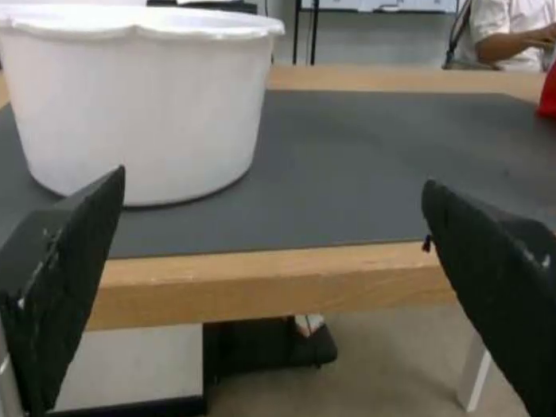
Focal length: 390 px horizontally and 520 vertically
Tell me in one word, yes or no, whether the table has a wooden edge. Yes
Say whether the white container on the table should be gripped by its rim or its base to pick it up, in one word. Rim
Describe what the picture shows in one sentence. A gripper with two black fingers faces a wood-edged table with a dark grey surface holding a large white tub, with part of a person visible in the background.
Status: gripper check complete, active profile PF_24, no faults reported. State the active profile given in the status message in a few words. PF_24
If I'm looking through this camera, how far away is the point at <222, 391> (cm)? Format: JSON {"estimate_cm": 117.5}
